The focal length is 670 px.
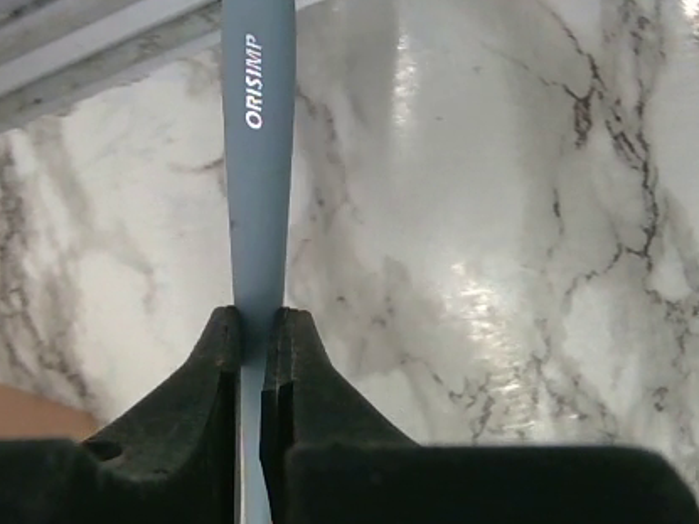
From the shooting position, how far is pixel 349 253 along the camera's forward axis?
0.703ft

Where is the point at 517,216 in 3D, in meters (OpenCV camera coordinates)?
(0.049, -0.013, 0.199)

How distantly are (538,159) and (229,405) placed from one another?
133mm

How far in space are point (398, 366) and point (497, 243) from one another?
5.3 cm

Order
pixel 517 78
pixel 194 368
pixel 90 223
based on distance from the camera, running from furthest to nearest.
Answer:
pixel 90 223 > pixel 517 78 > pixel 194 368

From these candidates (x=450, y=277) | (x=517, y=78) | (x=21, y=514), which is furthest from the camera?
(x=450, y=277)

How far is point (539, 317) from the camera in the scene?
207 mm

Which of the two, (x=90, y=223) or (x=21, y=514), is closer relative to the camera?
(x=21, y=514)

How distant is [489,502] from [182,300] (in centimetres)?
21.1

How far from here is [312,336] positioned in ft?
0.404

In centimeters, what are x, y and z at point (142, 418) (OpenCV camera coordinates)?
(-2.7, 2.0, 8.5)

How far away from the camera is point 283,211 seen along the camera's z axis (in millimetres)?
134

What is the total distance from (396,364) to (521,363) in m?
0.039

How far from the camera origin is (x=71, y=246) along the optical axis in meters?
0.238

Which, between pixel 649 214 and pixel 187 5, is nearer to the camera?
pixel 649 214

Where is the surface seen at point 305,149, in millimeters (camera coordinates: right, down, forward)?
(-14, -35, 206)

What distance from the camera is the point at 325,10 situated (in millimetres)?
191

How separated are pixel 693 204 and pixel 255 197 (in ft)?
0.415

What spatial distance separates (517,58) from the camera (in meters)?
0.185

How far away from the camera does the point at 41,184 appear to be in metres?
0.232

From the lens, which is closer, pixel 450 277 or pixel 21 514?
pixel 21 514

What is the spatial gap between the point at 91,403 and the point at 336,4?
17.8 centimetres

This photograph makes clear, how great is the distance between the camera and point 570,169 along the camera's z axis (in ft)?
0.628
